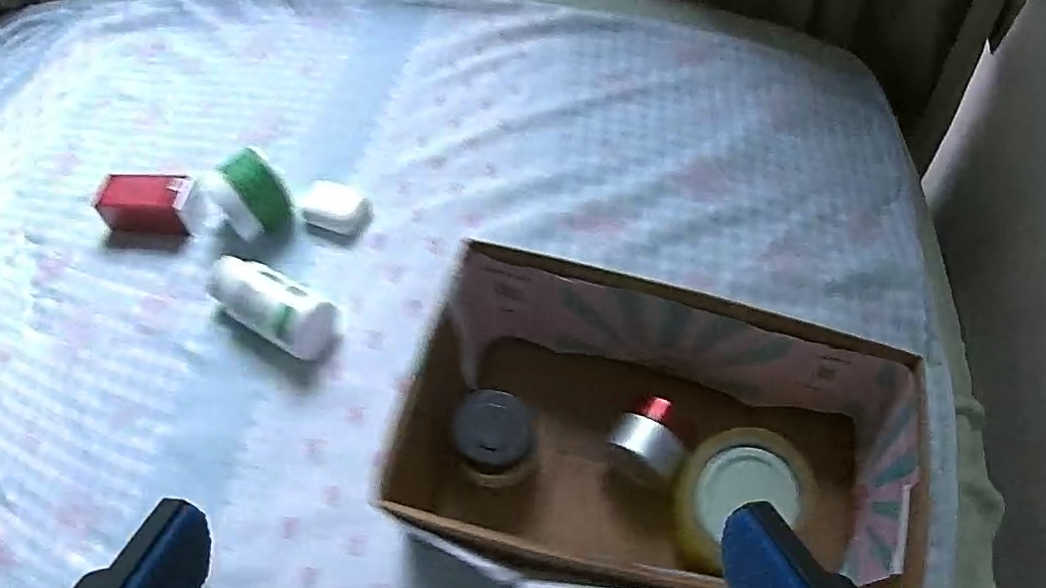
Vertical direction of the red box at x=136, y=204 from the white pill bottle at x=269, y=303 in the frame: up
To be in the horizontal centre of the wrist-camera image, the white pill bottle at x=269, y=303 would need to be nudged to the right.
